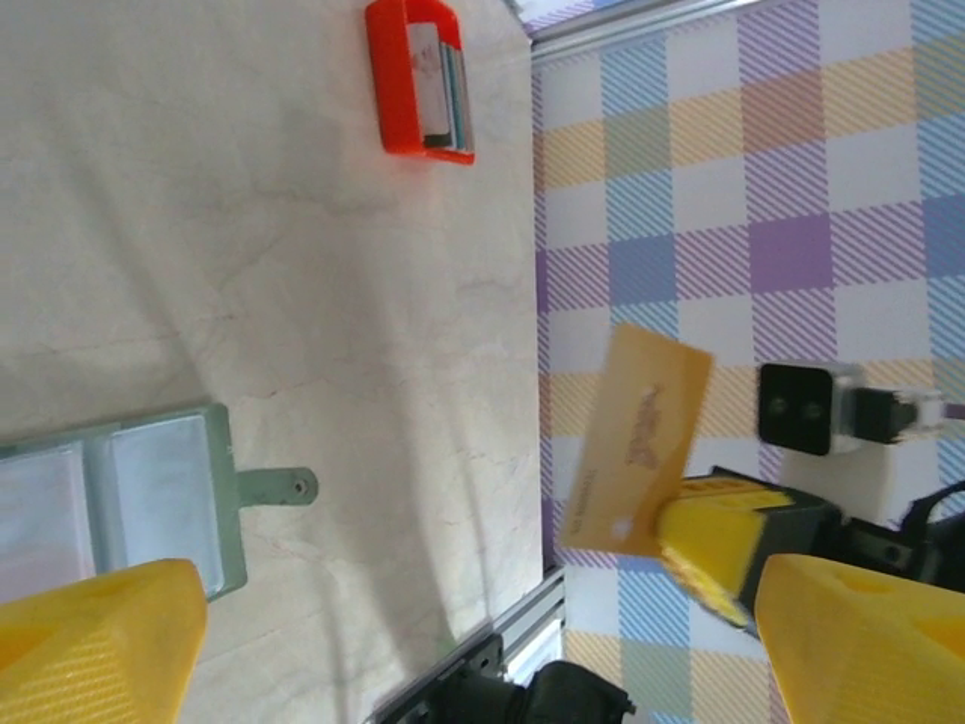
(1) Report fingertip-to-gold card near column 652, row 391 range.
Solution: 5.9 inches
